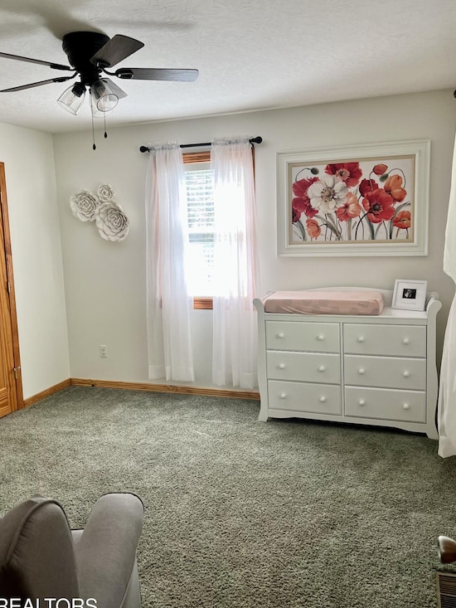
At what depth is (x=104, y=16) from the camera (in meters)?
2.13

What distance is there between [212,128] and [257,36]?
75.0 inches

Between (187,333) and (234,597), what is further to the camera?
(187,333)

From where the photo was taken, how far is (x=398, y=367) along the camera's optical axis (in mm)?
3584

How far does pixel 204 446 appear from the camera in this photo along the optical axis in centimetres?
355

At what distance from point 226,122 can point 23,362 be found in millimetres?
2779

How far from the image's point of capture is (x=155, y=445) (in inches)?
142

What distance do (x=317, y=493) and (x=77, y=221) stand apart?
10.9 feet

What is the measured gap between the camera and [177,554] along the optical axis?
7.78 ft

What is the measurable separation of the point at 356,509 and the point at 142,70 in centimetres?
248

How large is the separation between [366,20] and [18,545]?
2.41m

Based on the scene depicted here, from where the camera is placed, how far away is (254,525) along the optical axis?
2599 mm

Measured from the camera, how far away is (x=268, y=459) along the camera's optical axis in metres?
3.34

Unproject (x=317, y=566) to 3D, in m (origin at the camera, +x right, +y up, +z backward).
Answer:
(0.39, -1.16, -2.28)

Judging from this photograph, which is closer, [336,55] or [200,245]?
[336,55]

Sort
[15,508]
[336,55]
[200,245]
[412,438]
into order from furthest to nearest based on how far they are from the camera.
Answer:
[200,245]
[412,438]
[336,55]
[15,508]

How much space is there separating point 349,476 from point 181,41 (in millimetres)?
2614

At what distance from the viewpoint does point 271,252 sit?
4273 millimetres

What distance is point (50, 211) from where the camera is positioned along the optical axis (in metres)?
4.76

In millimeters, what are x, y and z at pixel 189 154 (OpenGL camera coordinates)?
(-342, 1321, -4382)

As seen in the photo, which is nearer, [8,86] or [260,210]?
[8,86]

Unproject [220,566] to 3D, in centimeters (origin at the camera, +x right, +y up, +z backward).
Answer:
(-3, -117, -229)

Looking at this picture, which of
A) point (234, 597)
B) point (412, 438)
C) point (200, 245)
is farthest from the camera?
point (200, 245)
